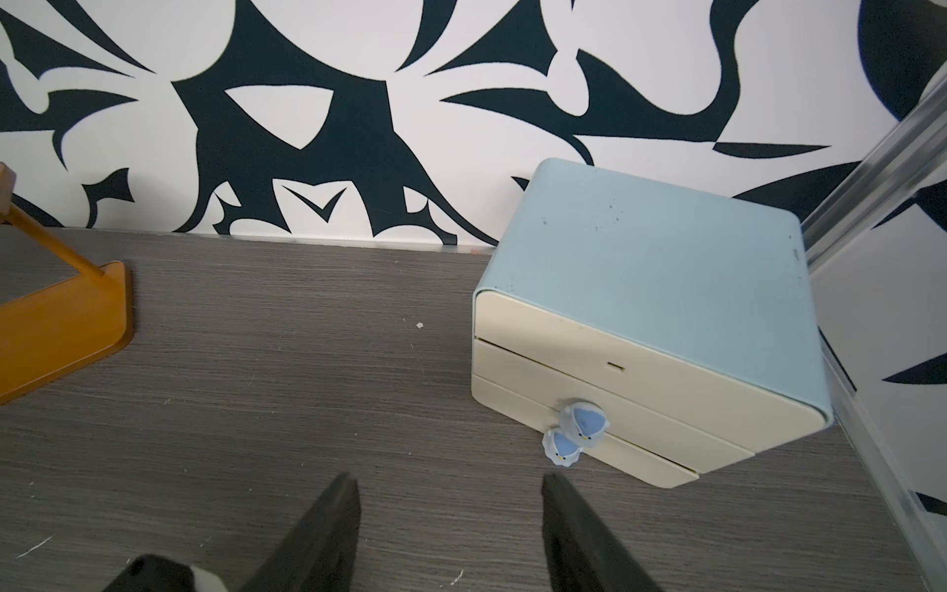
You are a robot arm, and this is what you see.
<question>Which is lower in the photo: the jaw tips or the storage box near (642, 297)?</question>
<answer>the jaw tips</answer>
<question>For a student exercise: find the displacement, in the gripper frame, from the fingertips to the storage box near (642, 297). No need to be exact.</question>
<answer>10 centimeters to the right, 1 centimeter up, 10 centimeters forward</answer>
